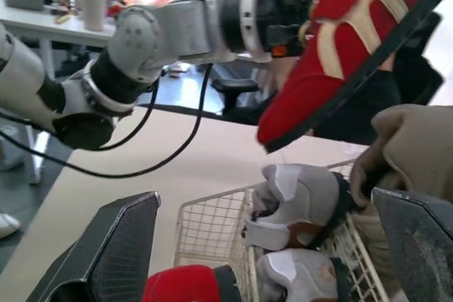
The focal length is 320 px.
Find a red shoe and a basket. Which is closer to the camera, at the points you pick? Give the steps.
Red shoe: at (361, 23), depth ≈ 20.2 cm
Basket: at (219, 235), depth ≈ 46.0 cm
Depths: 20.2 < 46.0
Closer: red shoe
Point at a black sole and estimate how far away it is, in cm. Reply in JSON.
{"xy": [416, 17], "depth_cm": 19.3}
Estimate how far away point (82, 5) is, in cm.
104.3
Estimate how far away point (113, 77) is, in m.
0.318
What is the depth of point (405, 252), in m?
0.085
